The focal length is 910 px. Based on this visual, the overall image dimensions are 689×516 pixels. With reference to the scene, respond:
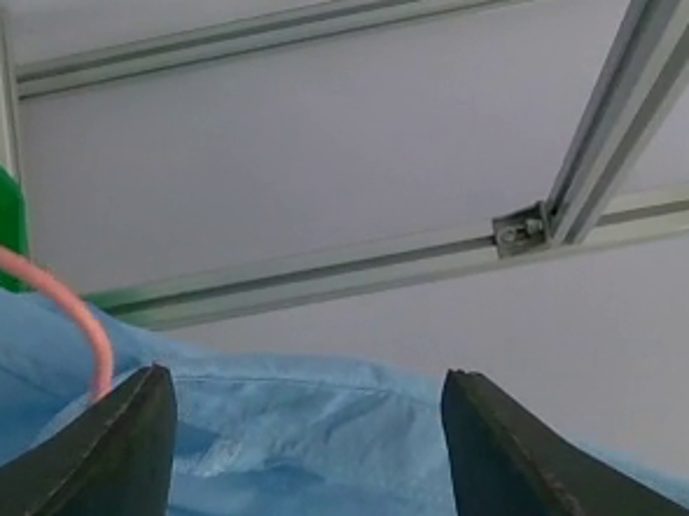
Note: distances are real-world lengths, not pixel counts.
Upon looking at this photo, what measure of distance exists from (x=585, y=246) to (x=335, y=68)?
340 mm

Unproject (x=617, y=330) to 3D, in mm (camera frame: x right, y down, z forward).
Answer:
(251, 67, 843)

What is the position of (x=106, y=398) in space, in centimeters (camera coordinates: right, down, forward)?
(-3.3, 1.9, 12.5)

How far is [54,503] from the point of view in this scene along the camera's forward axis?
0.285 feet

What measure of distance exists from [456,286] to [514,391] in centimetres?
11.2

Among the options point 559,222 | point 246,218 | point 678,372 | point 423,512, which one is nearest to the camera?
point 423,512

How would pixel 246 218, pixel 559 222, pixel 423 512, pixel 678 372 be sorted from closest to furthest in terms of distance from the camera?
pixel 423 512 < pixel 559 222 < pixel 678 372 < pixel 246 218

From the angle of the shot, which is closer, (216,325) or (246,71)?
(216,325)

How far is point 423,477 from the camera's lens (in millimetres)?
234

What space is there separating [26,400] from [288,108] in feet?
2.41

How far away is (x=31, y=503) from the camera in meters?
0.09

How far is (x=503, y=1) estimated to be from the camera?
0.95 metres

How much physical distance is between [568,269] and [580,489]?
2.595ft

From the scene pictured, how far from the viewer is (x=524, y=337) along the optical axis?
847 millimetres

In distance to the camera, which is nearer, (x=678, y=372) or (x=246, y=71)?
(x=678, y=372)

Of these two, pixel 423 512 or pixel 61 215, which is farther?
pixel 61 215

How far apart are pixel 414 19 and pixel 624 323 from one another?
1.234 feet

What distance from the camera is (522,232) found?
0.74 metres

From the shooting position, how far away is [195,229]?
3.010ft

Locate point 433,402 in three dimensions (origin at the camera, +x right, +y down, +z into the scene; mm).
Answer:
(23, 37, 233)

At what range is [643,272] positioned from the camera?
0.85 metres

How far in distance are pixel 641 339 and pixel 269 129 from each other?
417mm

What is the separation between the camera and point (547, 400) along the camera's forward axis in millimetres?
831
